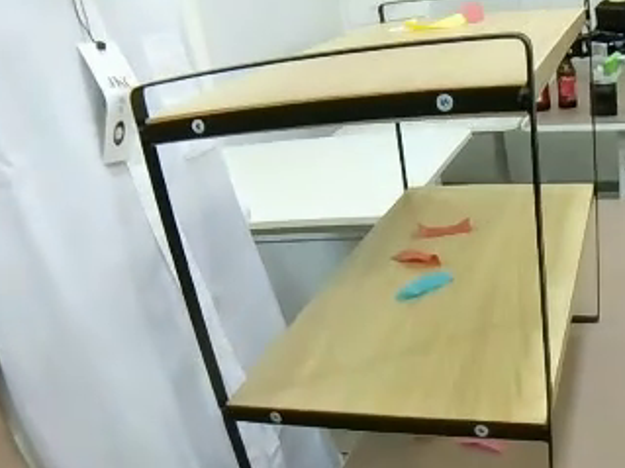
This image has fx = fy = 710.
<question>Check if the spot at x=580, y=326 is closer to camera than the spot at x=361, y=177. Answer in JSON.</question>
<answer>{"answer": true}</answer>
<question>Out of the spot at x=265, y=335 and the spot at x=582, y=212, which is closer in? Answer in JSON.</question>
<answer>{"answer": "spot at x=582, y=212"}</answer>
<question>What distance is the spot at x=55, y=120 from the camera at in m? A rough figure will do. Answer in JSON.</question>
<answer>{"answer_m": 0.55}</answer>
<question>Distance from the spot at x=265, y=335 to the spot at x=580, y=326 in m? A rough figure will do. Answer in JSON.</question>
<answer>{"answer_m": 0.35}</answer>
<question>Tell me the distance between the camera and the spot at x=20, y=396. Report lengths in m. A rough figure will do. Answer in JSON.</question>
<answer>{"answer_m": 0.58}</answer>
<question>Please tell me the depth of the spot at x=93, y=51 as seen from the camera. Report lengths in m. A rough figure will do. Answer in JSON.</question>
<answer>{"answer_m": 0.57}</answer>
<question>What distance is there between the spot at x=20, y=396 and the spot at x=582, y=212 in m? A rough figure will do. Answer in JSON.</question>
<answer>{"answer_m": 0.53}</answer>
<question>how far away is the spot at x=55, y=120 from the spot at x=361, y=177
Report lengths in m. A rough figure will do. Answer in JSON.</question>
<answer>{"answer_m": 0.91}</answer>
